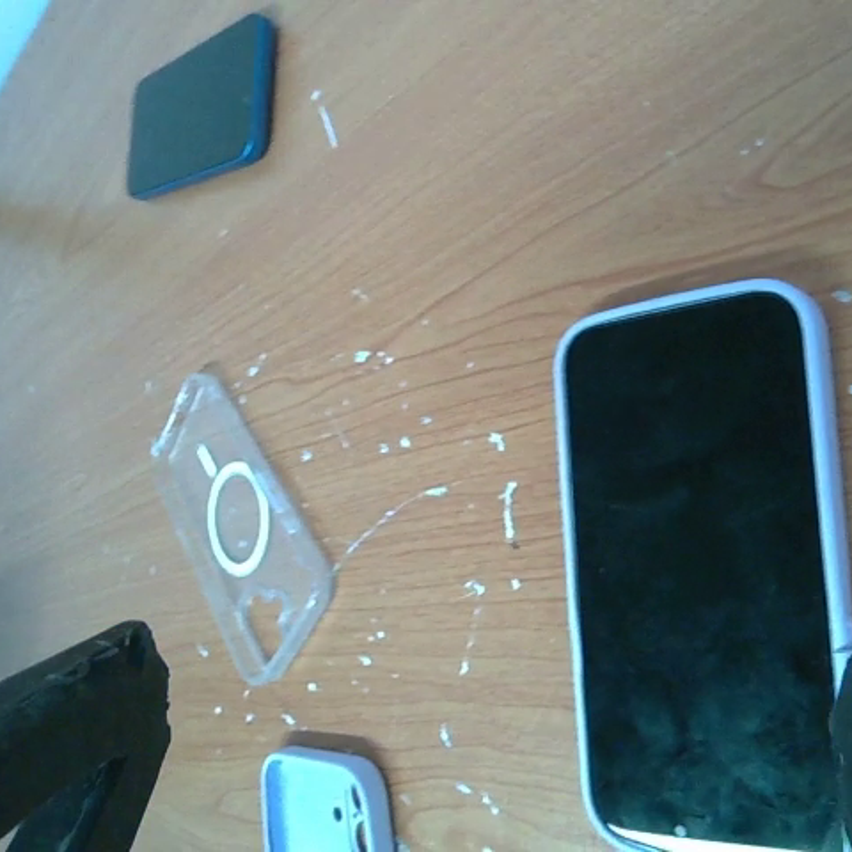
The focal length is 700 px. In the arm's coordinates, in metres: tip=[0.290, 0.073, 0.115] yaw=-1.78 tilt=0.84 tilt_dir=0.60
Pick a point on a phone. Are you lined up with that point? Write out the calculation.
Phone: pixel (714, 639)
Spot straight below the gripper: (756, 569)
Offset right in the image ≈ -0.011 m
Offset up in the image ≈ -0.019 m
Image right, in the arm's axes = (cos(yaw), sin(yaw)) = (cos(-1.78), sin(-1.78)) = (-0.208, -0.978)
Image up, in the arm's axes = (-sin(yaw), cos(yaw)) = (0.978, -0.208)
Move = offset right · image right + offset up · image up = -0.011 · (-0.208, -0.978) + (-0.019) · (0.978, -0.208) = (-0.016, 0.015) m
New position = tip + move = (0.290, 0.073) + (-0.016, 0.015) = (0.274, 0.088) m
Length of the move = √((-0.016)² + 0.015²) = 0.022 m
Lined up (within 0.02 m)? 0.022 ≥ 0.02, so no
